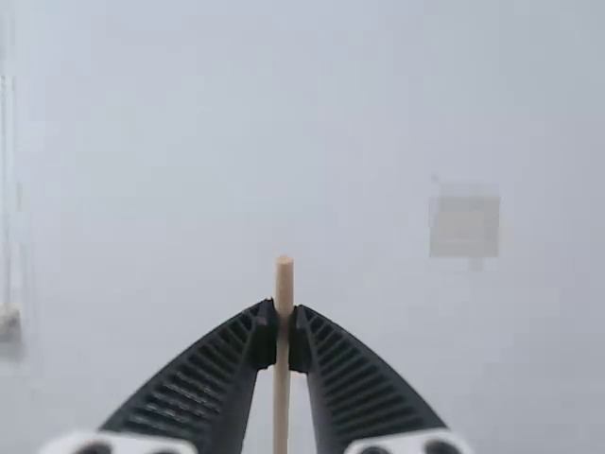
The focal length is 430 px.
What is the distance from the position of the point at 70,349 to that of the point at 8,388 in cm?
12.3

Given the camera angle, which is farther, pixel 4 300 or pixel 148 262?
pixel 4 300

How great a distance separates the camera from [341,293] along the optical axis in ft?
1.442

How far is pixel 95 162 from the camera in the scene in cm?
49.8

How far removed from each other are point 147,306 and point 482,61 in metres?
0.439

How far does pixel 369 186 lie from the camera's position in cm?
42.6

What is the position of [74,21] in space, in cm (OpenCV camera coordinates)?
(-27.0, -23.4, 48.3)

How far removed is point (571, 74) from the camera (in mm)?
390

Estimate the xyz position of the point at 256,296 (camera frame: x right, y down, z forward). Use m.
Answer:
(-0.060, 0.073, 0.455)

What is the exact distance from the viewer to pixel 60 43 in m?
0.490

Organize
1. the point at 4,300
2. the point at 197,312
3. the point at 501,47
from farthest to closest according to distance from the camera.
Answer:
the point at 4,300
the point at 197,312
the point at 501,47

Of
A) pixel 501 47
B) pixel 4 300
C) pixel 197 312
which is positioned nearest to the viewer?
pixel 501 47

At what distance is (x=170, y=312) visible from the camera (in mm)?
485

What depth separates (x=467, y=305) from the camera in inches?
16.71

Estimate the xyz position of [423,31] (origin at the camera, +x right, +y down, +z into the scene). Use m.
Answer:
(0.106, -0.188, 0.410)

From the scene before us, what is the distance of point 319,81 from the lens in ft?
1.388

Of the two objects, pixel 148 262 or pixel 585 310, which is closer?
pixel 585 310

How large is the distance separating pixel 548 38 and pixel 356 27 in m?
0.176

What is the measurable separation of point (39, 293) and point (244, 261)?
0.934ft

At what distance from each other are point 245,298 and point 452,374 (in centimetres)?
22.7

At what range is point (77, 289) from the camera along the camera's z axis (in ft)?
1.707

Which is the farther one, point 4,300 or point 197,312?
point 4,300

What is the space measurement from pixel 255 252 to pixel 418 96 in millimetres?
227
